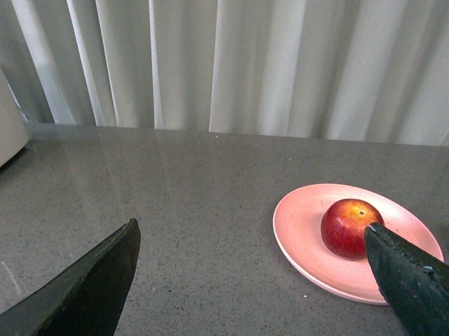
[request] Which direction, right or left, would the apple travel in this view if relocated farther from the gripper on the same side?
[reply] right
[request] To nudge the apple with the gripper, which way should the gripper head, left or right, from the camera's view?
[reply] right
